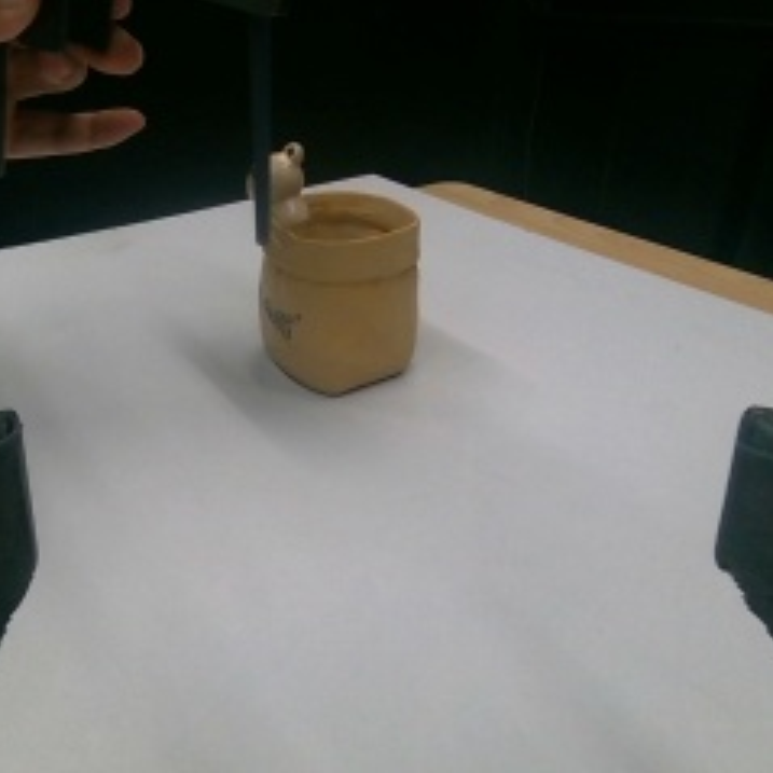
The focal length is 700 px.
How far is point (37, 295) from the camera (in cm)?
45.3
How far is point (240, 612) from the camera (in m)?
0.225
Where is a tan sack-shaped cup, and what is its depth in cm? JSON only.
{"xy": [337, 295], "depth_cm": 30.9}
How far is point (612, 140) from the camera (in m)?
1.419
